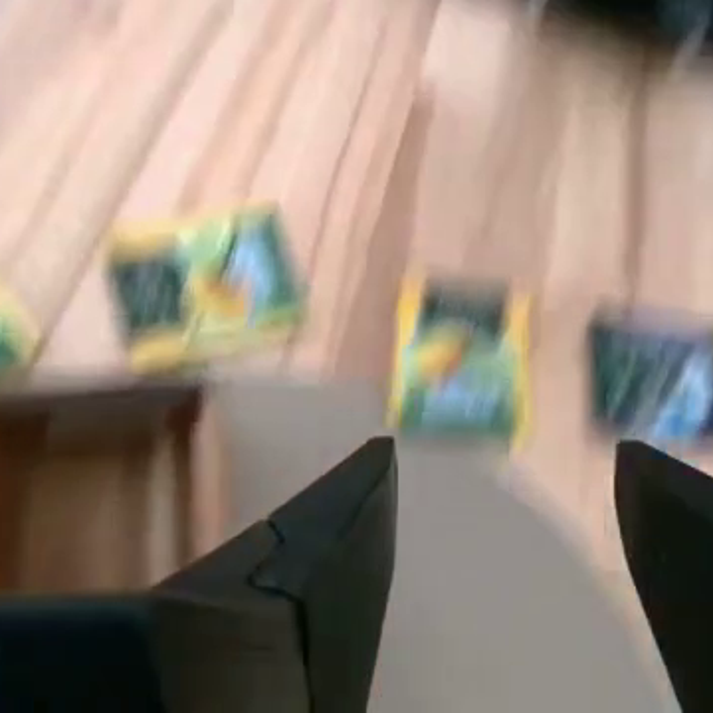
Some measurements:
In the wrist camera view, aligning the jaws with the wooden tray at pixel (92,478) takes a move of 6in to the left and 3in down.
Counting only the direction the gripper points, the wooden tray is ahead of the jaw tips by 4in.
